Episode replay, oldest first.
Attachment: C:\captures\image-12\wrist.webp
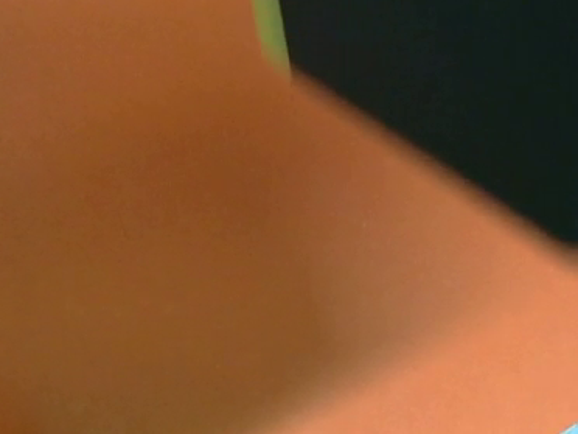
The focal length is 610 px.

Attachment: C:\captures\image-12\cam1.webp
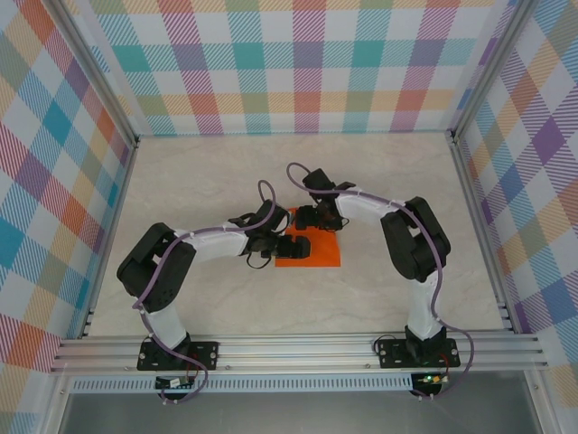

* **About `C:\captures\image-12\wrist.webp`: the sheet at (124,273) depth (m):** 0.10
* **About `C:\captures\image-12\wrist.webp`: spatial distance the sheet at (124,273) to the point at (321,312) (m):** 0.04
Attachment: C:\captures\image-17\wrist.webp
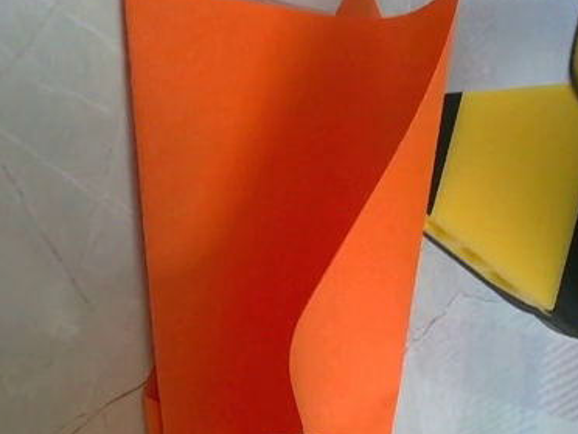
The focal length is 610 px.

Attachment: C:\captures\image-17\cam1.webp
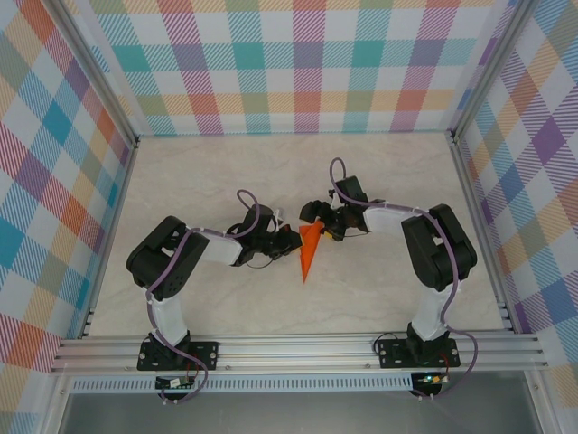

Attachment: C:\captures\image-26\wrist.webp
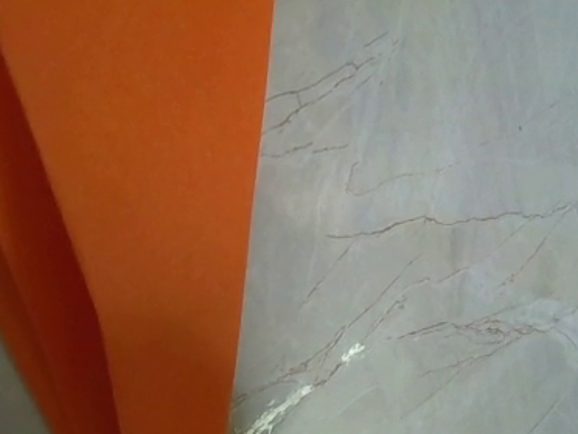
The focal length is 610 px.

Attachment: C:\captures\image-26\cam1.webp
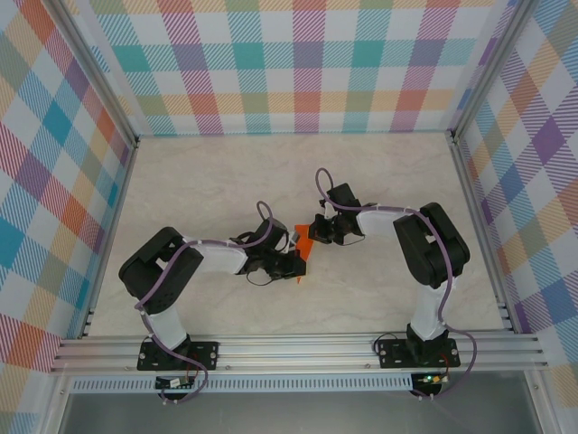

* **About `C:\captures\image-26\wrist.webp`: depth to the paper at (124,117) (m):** 0.07
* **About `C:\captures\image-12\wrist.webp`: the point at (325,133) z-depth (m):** 0.11
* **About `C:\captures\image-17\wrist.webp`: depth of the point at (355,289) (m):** 0.11
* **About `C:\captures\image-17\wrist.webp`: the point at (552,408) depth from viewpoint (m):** 0.35
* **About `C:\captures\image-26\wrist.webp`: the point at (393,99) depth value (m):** 0.10
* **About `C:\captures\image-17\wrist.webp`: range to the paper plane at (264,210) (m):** 0.10
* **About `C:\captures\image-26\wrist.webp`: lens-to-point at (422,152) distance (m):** 0.11
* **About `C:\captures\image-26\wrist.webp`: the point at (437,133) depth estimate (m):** 0.12
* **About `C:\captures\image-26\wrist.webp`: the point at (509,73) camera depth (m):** 0.13
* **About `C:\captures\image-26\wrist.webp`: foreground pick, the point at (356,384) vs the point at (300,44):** point at (300,44)
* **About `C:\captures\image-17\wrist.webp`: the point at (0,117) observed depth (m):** 0.07
